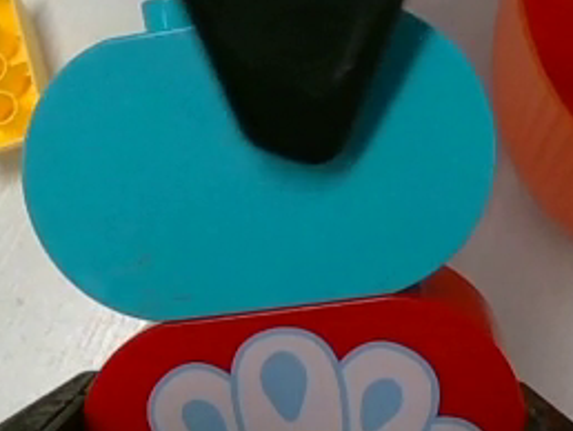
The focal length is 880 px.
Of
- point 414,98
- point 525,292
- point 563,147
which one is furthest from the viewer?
point 525,292

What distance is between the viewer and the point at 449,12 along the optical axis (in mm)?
337

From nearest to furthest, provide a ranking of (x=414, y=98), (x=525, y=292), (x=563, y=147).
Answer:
(x=414, y=98) < (x=563, y=147) < (x=525, y=292)

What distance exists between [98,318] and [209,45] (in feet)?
0.773

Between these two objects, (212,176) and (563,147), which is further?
(563,147)

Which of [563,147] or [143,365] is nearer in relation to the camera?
[143,365]

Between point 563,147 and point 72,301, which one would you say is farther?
point 72,301

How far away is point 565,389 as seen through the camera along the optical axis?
0.298 m

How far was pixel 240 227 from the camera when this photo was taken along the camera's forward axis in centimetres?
11.6

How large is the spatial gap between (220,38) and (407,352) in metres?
0.047

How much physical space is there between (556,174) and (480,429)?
0.494 feet

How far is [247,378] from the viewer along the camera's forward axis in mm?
119

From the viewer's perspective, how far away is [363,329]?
0.116 m

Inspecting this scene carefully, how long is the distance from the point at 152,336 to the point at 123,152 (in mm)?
25

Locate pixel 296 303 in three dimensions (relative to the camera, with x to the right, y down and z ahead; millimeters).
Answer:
(1, 12, 117)

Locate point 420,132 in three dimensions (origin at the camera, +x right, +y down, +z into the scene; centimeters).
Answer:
(1.7, -1.0, 11.0)

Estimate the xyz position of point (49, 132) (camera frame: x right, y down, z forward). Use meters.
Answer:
(-0.031, -0.011, 0.118)

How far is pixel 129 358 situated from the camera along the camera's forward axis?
0.400ft

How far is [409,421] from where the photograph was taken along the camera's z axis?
0.117m

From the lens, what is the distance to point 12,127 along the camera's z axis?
32.5 centimetres

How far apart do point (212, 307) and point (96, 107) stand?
0.099 feet

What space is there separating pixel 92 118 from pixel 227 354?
3.6cm

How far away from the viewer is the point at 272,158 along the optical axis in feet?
0.374
